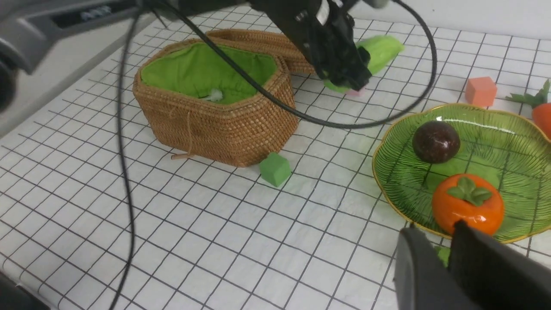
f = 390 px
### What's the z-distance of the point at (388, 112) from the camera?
27.4 inches

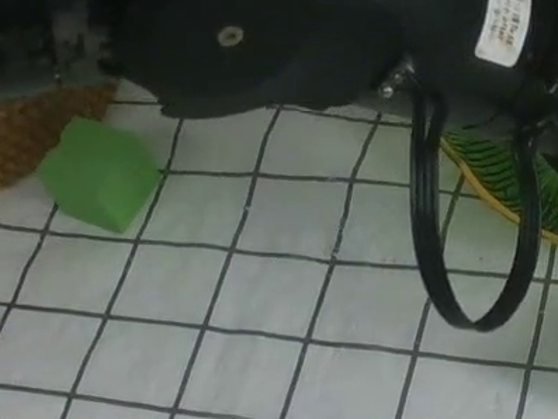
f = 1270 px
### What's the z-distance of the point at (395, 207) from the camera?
22.1 inches

